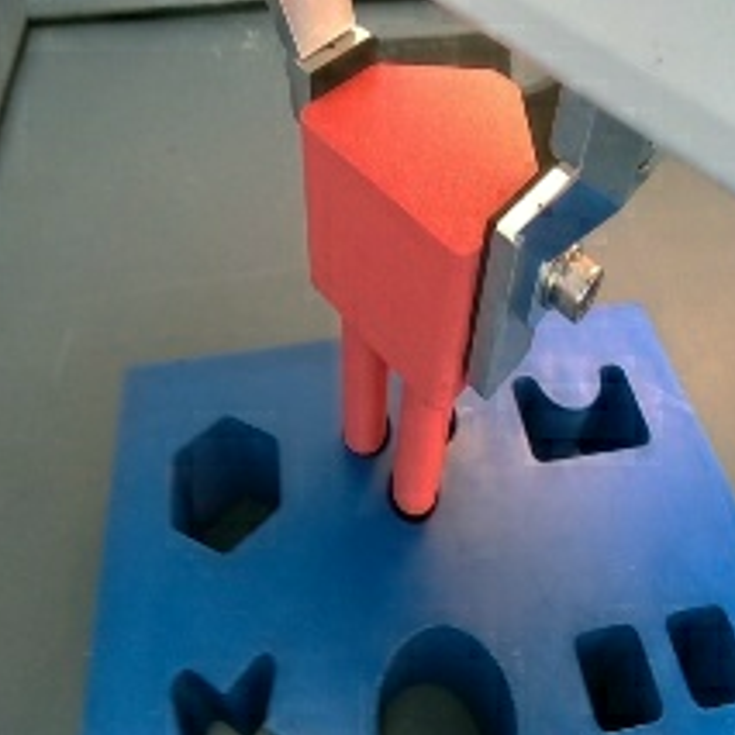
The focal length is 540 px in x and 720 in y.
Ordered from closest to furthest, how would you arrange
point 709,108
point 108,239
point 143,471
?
point 709,108 < point 143,471 < point 108,239

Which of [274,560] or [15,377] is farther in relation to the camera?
[15,377]

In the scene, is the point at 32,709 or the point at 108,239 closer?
the point at 32,709

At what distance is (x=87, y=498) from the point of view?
24.8 centimetres

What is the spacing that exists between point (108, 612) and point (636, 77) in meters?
0.180

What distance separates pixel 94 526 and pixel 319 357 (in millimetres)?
118

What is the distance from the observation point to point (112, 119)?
0.395 metres

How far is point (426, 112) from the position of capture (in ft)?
0.436

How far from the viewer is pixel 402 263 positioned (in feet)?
0.402

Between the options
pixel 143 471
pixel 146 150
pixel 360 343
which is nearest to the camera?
pixel 360 343

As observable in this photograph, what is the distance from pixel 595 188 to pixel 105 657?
168mm

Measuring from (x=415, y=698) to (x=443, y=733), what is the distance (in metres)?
0.014

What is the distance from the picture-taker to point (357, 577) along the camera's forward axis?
0.593ft

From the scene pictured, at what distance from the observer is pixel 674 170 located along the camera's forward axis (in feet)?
1.262

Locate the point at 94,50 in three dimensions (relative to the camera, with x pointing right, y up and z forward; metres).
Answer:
(-0.220, 0.192, 0.442)

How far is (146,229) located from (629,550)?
11.72 inches

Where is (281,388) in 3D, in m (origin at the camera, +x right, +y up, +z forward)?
(-0.035, -0.006, 0.219)

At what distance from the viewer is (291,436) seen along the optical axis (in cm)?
20.8

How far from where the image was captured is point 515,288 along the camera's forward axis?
110mm

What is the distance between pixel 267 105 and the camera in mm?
409

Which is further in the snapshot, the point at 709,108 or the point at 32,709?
the point at 32,709

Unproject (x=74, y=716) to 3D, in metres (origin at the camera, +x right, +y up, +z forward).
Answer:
(-0.112, -0.100, 0.203)

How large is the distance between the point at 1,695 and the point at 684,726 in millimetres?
243
